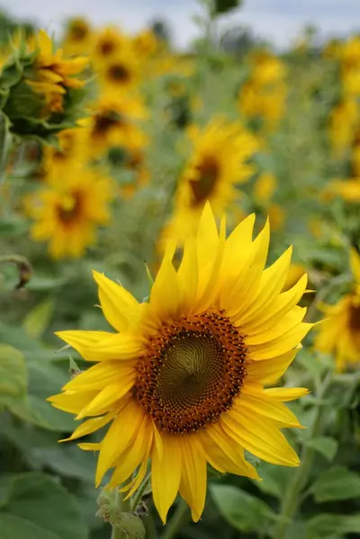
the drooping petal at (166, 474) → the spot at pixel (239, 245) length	14.4 centimeters
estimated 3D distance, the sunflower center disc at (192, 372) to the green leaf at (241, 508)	23.1 centimeters
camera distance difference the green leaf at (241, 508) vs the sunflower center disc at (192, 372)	19.2 centimeters
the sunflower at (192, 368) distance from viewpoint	72.9 centimeters
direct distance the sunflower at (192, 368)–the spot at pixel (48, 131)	26.3 centimeters
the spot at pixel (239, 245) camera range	70.8 centimeters
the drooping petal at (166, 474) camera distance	71.2 centimeters
